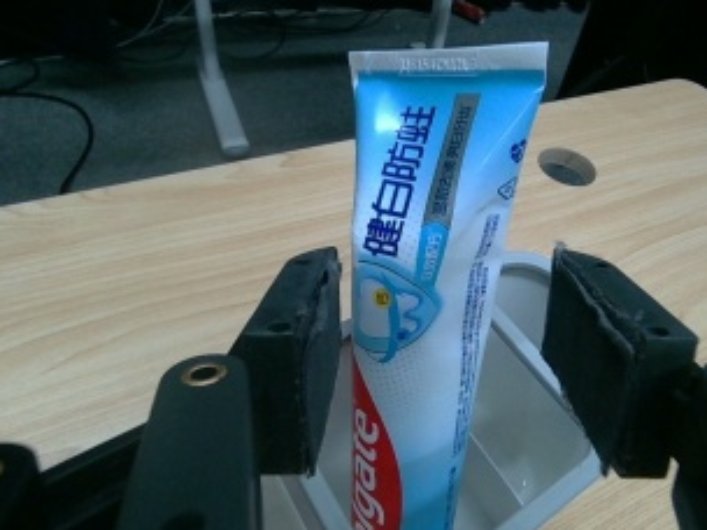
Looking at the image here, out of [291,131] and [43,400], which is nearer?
[43,400]

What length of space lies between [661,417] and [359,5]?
208.6cm

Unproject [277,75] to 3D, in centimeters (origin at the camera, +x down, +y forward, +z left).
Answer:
(-60.2, 162.2, 23.6)

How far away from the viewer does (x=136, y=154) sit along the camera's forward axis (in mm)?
1329

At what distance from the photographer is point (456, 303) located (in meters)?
0.139

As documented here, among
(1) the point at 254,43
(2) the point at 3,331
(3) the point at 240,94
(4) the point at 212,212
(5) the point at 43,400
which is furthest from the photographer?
(1) the point at 254,43

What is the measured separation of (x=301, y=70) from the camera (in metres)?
1.648

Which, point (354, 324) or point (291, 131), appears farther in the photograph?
point (291, 131)

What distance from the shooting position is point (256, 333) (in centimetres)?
7.4

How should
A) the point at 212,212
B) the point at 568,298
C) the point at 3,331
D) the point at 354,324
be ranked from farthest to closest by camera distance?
1. the point at 212,212
2. the point at 3,331
3. the point at 354,324
4. the point at 568,298

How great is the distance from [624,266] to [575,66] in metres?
1.318

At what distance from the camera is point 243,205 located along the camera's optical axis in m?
0.348

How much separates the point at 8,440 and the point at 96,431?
0.131ft

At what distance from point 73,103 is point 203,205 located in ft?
4.414

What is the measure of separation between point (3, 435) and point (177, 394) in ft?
0.765

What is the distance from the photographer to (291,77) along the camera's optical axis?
1.617 m

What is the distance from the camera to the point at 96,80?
1.525 metres

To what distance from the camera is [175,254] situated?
317 mm

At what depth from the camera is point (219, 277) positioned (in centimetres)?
30.8

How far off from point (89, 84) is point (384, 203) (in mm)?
1645

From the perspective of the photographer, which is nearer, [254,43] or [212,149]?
[212,149]

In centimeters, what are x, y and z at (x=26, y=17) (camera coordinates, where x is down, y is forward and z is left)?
(-64.9, 138.3, 85.0)

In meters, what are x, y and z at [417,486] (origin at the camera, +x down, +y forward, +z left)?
(0.071, 0.160, -0.021)
